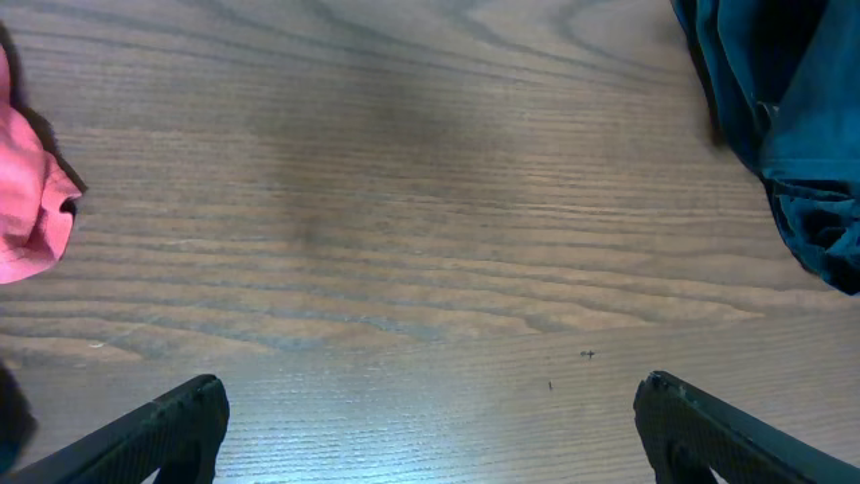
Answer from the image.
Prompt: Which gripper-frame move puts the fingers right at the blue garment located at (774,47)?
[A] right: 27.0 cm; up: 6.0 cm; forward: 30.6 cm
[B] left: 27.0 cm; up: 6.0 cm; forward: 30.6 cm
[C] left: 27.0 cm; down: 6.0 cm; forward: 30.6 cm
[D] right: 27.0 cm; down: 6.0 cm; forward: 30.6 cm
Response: [A] right: 27.0 cm; up: 6.0 cm; forward: 30.6 cm

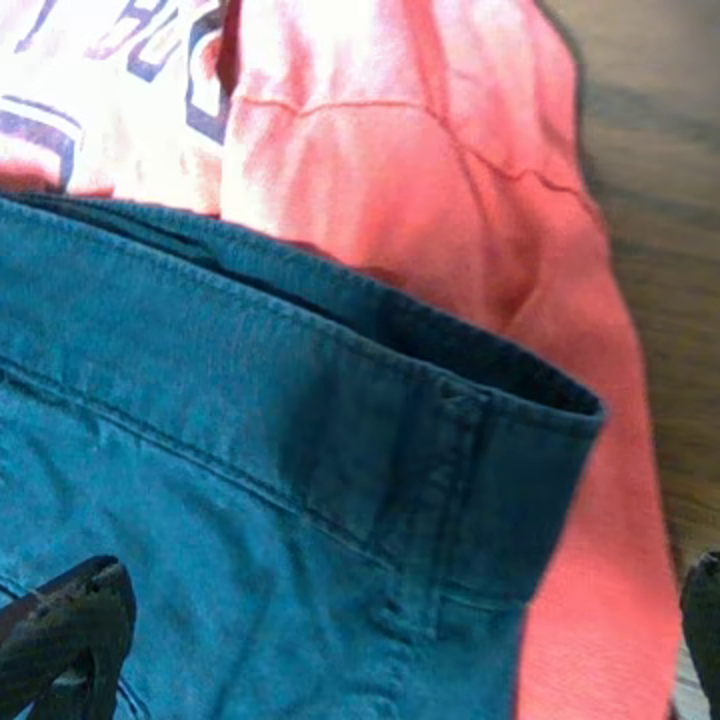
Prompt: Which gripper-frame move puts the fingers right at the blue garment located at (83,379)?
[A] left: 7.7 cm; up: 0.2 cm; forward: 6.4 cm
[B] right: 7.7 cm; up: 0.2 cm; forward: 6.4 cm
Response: [A] left: 7.7 cm; up: 0.2 cm; forward: 6.4 cm

